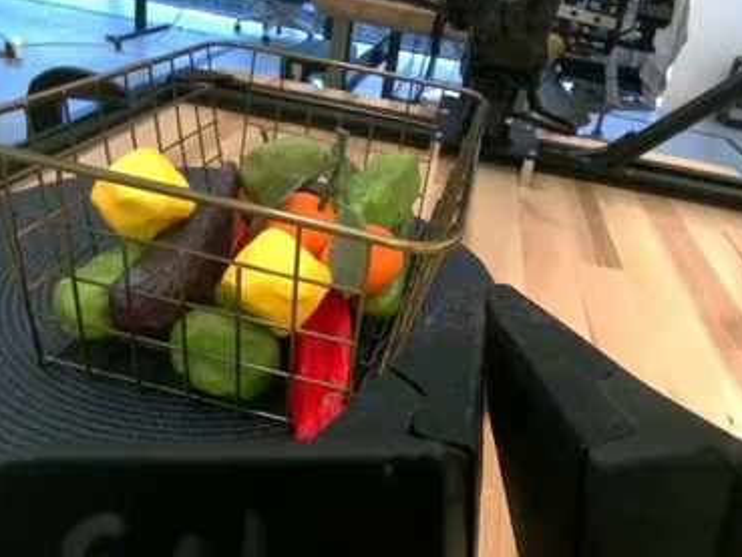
the produce located at 210,326 span across ... 5.1 centimetres
the eggplant camera distance ... 32.9 centimetres
estimated depth of the red pepper located at 322,356 ... 31.8 centimetres
